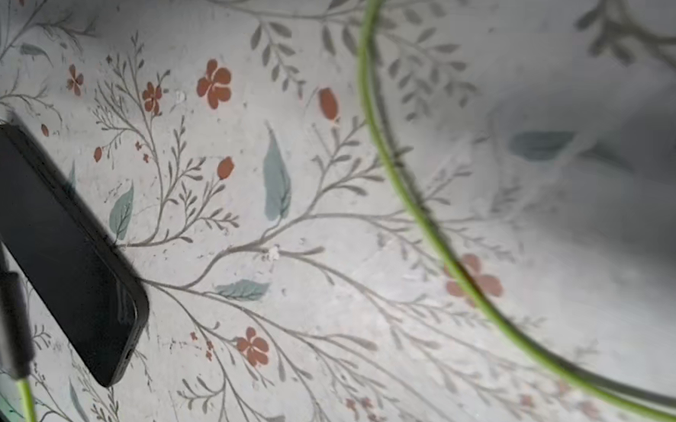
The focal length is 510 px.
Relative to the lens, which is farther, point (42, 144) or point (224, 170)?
point (42, 144)

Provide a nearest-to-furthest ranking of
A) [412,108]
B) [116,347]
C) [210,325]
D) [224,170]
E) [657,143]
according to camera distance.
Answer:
[657,143] < [412,108] < [224,170] < [210,325] < [116,347]

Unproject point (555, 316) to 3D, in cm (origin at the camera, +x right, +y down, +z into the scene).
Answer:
(5.0, 2.4, 14.4)

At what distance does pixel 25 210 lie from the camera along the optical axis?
258 millimetres

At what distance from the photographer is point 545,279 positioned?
143 millimetres

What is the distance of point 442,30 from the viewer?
5.64 inches

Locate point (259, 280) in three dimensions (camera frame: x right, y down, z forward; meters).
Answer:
(-0.031, 0.024, 0.191)

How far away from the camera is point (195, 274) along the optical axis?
20.8cm

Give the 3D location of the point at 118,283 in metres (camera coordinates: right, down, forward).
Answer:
(-0.104, 0.032, 0.226)

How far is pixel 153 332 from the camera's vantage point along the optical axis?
23.0cm

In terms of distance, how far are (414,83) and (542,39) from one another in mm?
30

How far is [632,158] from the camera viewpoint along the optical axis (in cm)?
13.1

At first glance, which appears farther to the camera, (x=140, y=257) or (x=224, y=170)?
(x=140, y=257)

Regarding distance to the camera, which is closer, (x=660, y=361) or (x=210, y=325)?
(x=660, y=361)

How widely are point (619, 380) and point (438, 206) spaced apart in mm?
55

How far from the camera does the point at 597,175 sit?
0.134m

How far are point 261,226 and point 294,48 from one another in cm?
5.9

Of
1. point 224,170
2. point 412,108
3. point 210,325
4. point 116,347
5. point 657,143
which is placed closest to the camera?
point 657,143

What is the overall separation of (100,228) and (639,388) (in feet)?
0.699

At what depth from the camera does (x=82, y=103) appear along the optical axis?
8.95 inches

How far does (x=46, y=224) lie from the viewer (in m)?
0.249

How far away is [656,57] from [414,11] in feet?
0.172

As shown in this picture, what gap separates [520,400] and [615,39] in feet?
0.279
